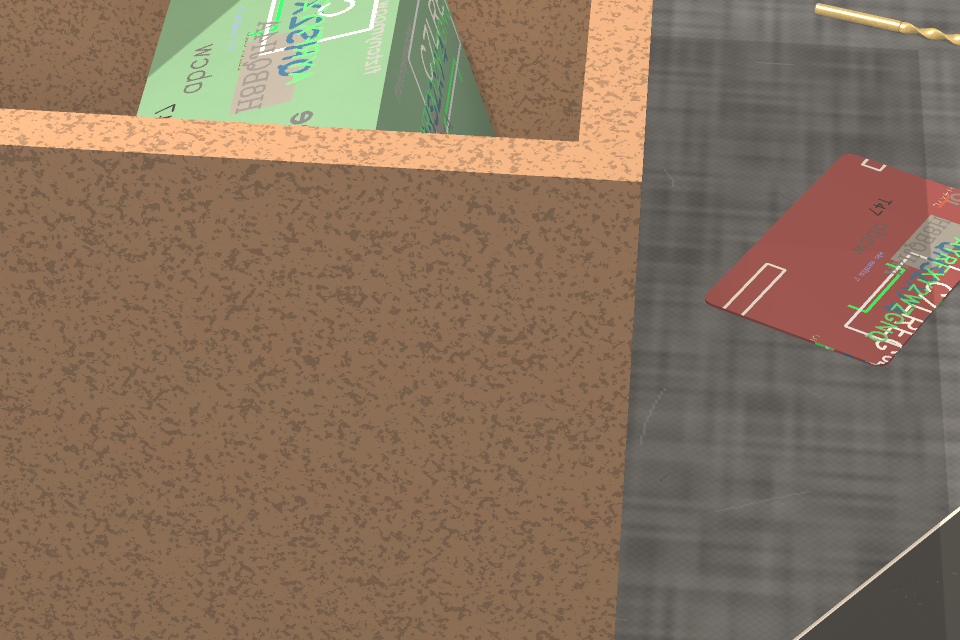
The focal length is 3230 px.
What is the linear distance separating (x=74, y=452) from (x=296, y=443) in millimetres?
45

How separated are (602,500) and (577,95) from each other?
25.6 cm

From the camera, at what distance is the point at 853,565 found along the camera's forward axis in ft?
2.54

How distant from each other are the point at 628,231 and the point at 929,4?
1.324ft

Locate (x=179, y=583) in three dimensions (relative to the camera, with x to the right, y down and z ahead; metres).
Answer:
(-0.062, 0.055, 0.668)

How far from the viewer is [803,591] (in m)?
0.77

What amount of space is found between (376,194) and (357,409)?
5.2 centimetres

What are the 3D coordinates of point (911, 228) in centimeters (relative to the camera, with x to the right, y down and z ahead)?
(11.9, -2.5, 88.8)

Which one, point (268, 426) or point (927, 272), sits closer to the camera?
point (268, 426)

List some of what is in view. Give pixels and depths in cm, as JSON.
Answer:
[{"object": "card", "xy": [852, 262], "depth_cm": 87.5}]

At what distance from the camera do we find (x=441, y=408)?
2.086ft

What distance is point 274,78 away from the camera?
0.79 metres

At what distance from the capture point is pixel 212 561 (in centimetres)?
66.4

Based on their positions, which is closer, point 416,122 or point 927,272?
point 416,122

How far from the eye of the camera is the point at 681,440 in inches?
31.97

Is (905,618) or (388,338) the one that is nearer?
(388,338)

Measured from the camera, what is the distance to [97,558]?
0.67 m

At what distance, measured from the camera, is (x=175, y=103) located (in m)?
0.79
